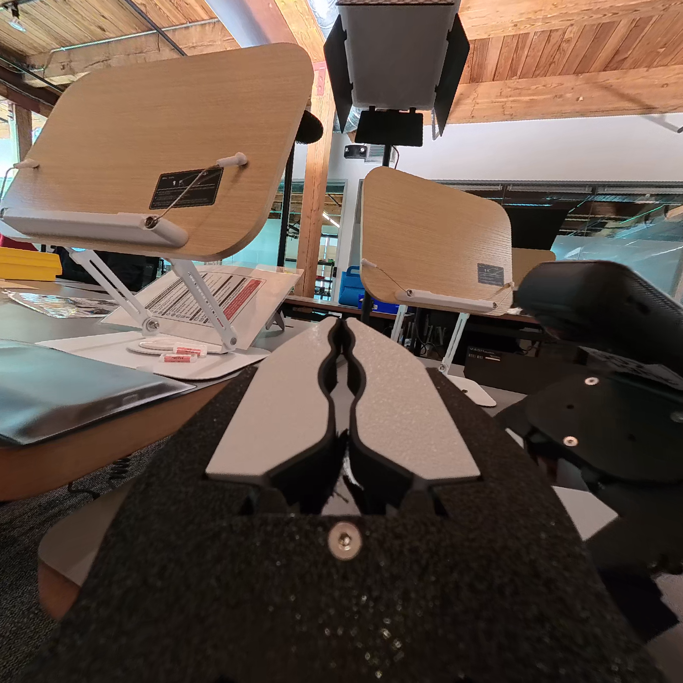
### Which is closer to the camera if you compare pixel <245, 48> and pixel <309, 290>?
pixel <245, 48>

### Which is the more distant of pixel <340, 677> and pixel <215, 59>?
pixel <215, 59>

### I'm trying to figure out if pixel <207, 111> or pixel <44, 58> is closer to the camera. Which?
pixel <207, 111>

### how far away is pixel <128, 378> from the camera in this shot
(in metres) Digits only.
0.225

